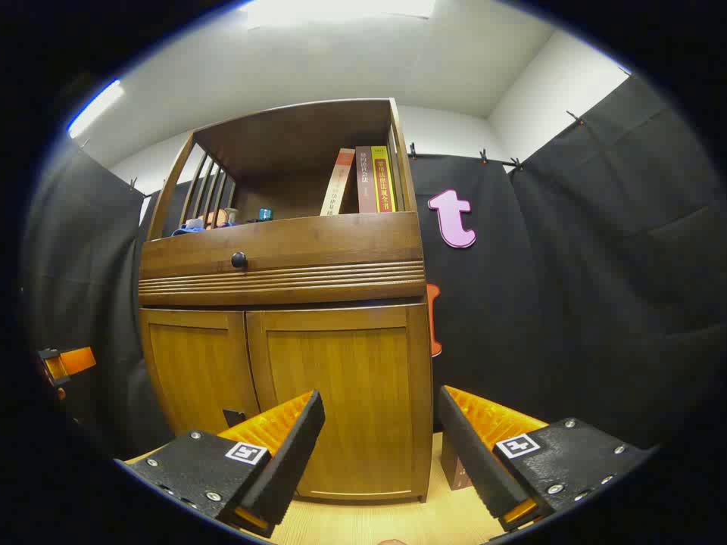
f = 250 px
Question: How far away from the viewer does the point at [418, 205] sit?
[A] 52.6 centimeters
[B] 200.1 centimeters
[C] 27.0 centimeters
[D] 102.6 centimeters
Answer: [D] 102.6 centimeters

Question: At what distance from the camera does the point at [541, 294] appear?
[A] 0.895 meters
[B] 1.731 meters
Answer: [A] 0.895 meters

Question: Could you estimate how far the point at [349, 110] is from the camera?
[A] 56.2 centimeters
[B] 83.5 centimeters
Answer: [A] 56.2 centimeters

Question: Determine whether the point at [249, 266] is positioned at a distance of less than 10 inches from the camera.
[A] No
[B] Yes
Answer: [A] No

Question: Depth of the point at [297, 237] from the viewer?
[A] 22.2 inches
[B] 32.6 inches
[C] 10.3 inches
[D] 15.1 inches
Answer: [D] 15.1 inches

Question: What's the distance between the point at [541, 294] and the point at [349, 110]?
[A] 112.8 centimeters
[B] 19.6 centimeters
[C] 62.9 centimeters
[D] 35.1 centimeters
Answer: [A] 112.8 centimeters

